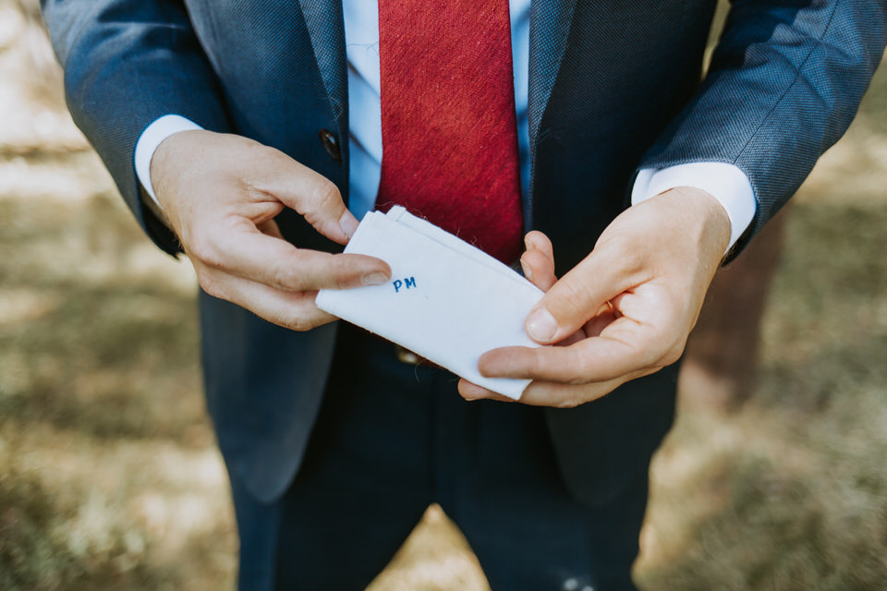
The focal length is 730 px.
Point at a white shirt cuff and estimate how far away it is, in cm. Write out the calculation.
Pixel: (709, 183)
Endpoints: (637, 173), (757, 202)
Size in the image = √((757 - 637)² + (202 - 173)²) = 123 px
True size ≈ 8.4 cm
Depth = focal length × true size / size in the image = 730 × 8.4 / 123 = 49.9 cm
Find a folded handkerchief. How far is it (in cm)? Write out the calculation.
Pixel: (436, 296)
Endpoints: (347, 247), (534, 346)
Size in the image = √((534 - 347)² + (346 - 247)²) = 212 px
True size ≈ 13.1 cm
Depth = focal length × true size / size in the image = 730 × 13.1 / 212 = 45.1 cm
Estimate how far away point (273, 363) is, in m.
0.65
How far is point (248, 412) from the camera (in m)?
0.69
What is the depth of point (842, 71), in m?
0.52
